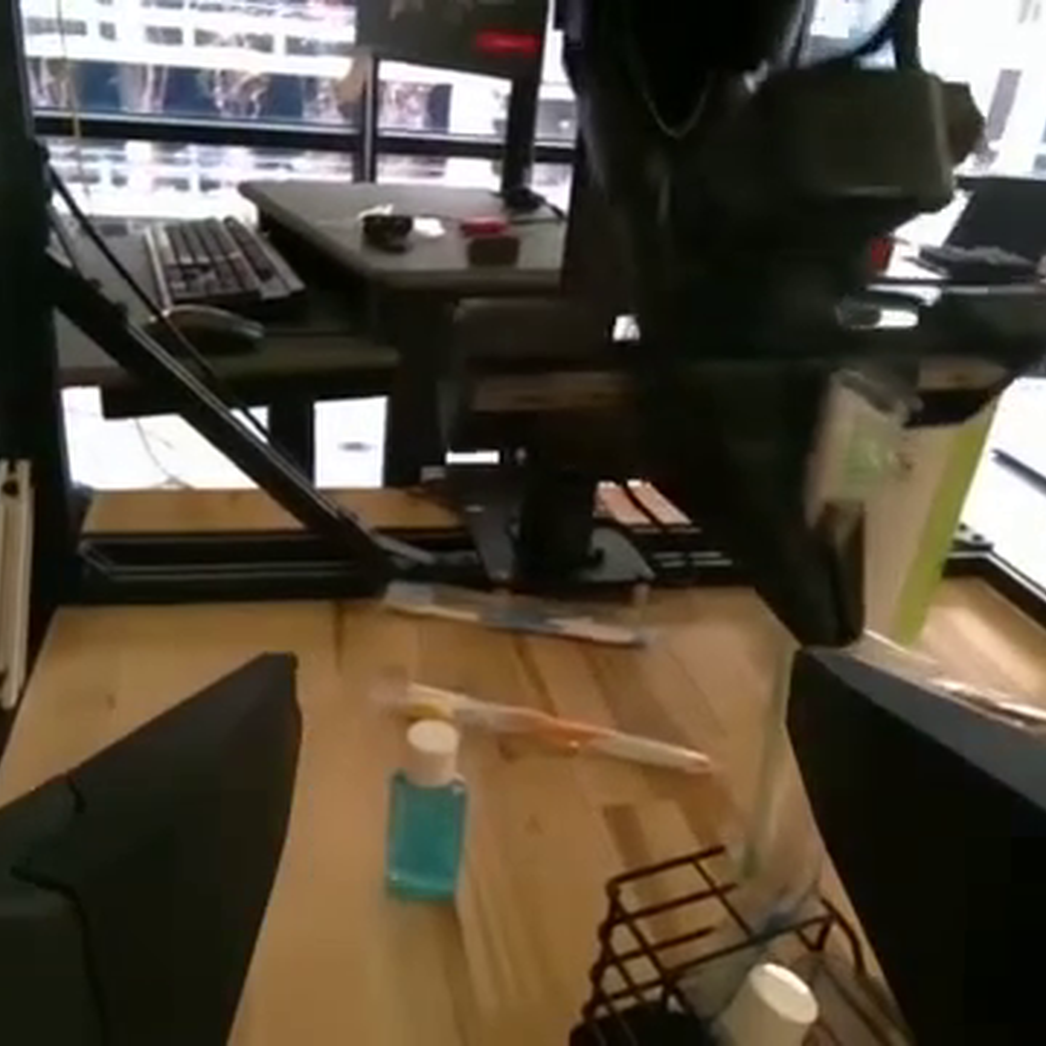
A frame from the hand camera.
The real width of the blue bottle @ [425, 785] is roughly 4cm.
